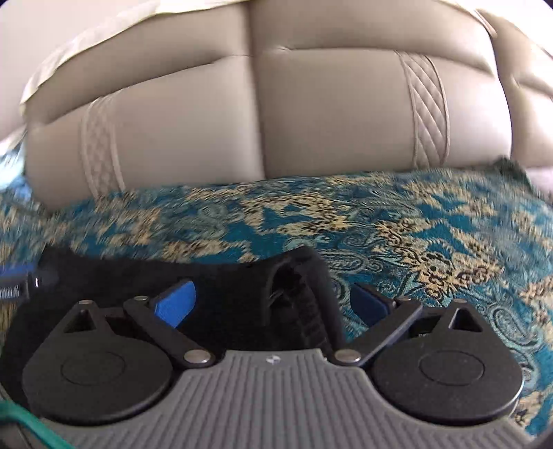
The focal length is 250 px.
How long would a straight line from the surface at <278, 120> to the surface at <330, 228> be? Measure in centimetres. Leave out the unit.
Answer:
26.2
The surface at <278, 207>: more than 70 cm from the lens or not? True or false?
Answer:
False.
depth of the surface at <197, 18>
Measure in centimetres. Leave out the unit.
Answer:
39.4
